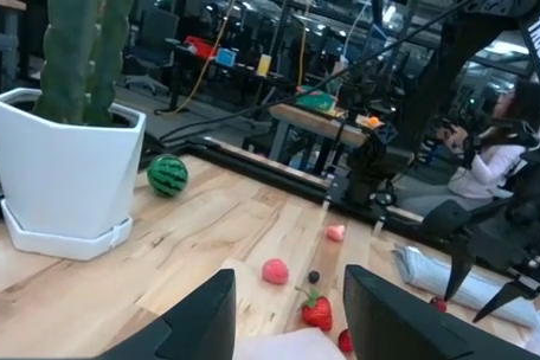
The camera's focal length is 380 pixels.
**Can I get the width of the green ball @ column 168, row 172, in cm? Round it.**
~6cm

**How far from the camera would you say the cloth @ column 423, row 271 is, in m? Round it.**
~0.57m

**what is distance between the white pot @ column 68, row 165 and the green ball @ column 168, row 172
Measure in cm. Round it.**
~23cm

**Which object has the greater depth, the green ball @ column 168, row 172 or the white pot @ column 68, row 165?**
the green ball

